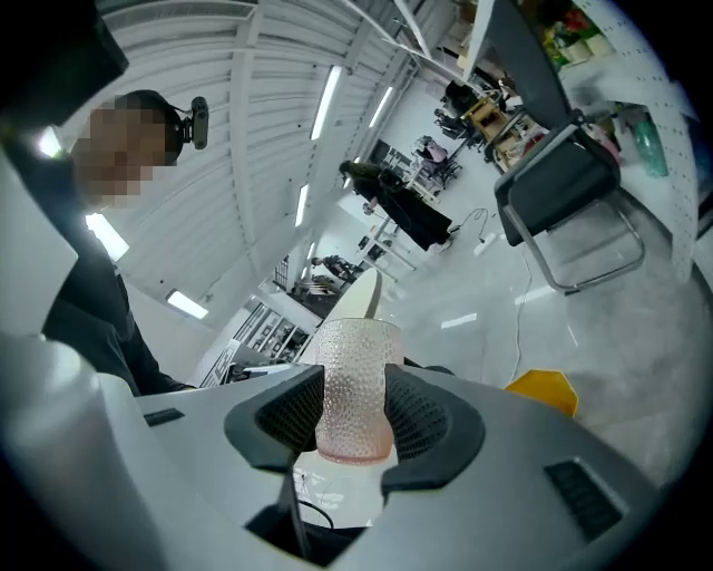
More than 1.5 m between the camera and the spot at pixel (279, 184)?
Yes.
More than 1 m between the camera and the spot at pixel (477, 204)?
Yes.
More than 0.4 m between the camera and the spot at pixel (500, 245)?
Yes.
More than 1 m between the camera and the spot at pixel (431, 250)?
Yes.
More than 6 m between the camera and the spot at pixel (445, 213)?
No.
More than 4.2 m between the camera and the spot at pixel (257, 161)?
No.
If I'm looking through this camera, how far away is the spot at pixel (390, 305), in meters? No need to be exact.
2.5 m.
